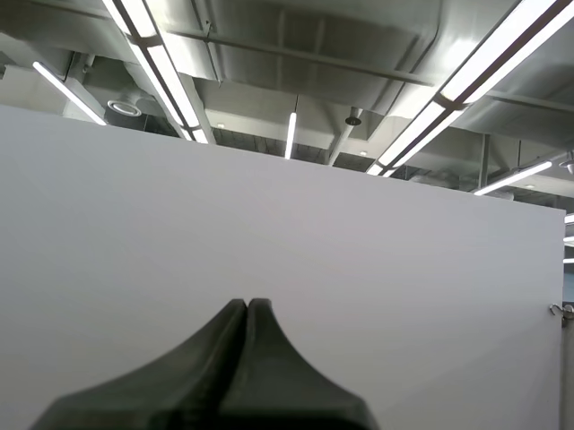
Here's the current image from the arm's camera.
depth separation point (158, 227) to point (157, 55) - 1.7m.
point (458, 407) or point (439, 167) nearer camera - Point (458, 407).
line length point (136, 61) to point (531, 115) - 2.5m.
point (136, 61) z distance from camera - 2.5m.
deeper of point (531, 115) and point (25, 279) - Point (531, 115).
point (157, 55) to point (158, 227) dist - 2.1m.
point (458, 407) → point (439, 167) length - 3.1m.
